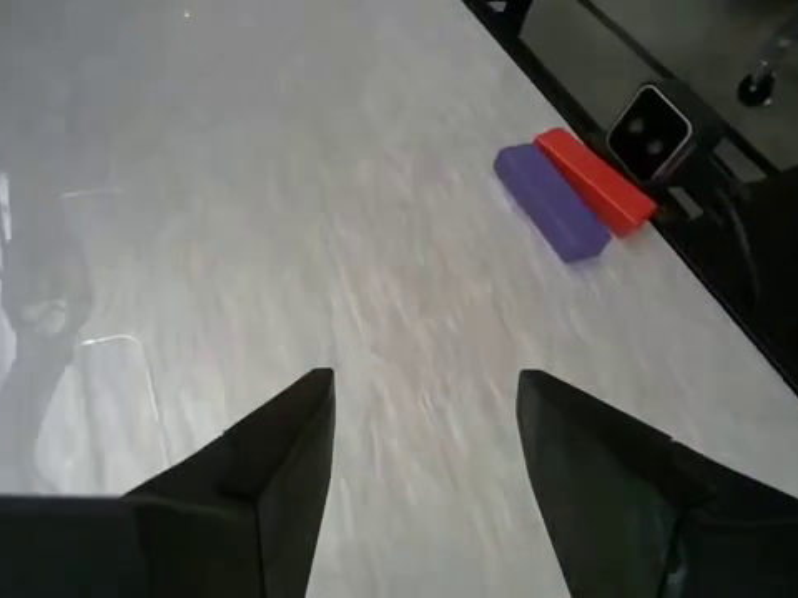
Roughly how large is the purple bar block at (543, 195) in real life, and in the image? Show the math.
True span ≈ 7.8 cm
Endpoints: (503, 149), (594, 255)
Span in pixels = √((594 - 503)² + (255 - 149)²) = 140 px
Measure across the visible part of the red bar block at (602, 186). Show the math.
True span ≈ 7.7 cm
Endpoints: (547, 131), (641, 225)
Span in pixels = √((641 - 547)² + (225 - 131)²) = 133 px
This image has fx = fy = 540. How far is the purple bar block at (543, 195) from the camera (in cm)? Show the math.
Distance = focal length · true span / span in pixels = 540 · 7.8 / 140 = 30.1 cm
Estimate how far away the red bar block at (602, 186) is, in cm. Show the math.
Distance = focal length · true span / span in pixels = 540 · 7.7 / 133 = 31.3 cm
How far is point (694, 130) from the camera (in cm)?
27.9
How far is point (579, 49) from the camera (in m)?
2.11
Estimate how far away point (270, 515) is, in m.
0.07
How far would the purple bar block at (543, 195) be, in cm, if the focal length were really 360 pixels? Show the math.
Distance = focal length · true span / span in pixels = 360 · 7.8 / 140 = 20.1 cm
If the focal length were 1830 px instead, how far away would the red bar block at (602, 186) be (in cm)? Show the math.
Distance = focal length · true span / span in pixels = 1830 · 7.7 / 133 = 105.9 cm
